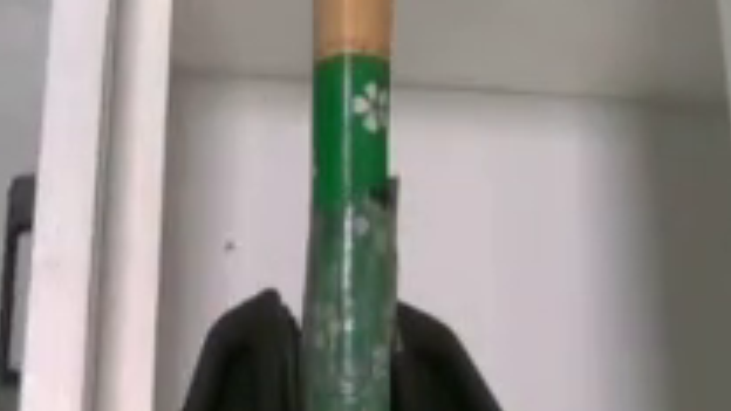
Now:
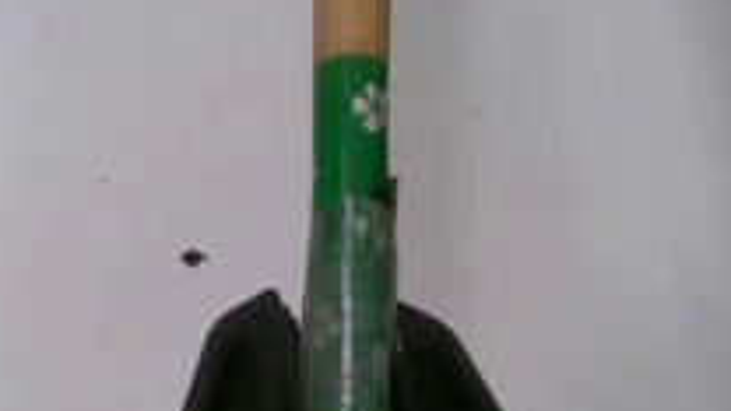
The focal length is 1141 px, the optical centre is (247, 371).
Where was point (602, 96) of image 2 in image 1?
[554, 373]
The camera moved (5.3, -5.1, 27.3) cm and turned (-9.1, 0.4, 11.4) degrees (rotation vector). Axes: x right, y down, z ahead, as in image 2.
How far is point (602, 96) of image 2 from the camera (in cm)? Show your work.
Match in image 1: (554, 373)
Lens distortion: small
Without the rotation = (554, 373) rotated by (9.1, -0.4, -11.4) degrees = (527, 130)
Disparity in x = 527 - 602 = -75 px
Pixels from centre = 527 - 247 = 280 px
Depth = (focal length * move right - pixels from centre * move ahead) / disparity = (1141 * 5.3 - 280 * 27.3) / (-75) = (6047.3 - 7644) / (-75) = -1596.7 / (-75) = 21.3 cm
